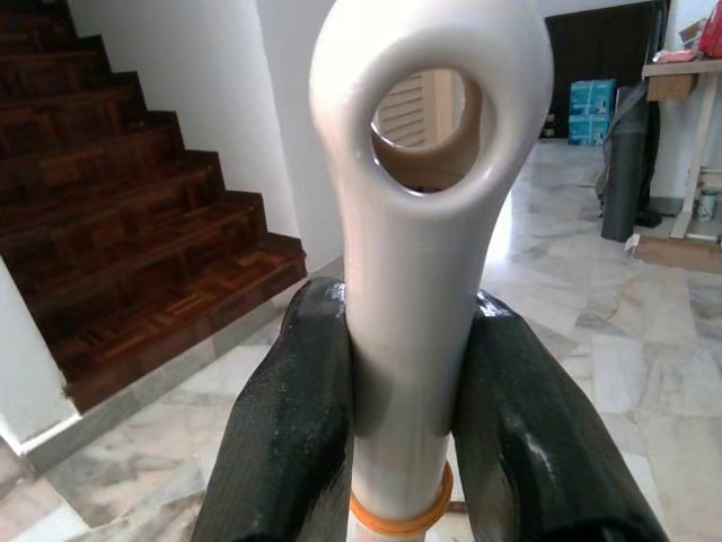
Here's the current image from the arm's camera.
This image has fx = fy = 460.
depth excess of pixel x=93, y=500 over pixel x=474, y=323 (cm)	97.7
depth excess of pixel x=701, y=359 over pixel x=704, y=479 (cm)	29.0
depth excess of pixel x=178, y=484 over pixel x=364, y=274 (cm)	99.1
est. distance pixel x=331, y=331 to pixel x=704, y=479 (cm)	115.6
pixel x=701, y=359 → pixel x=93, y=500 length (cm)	154.7
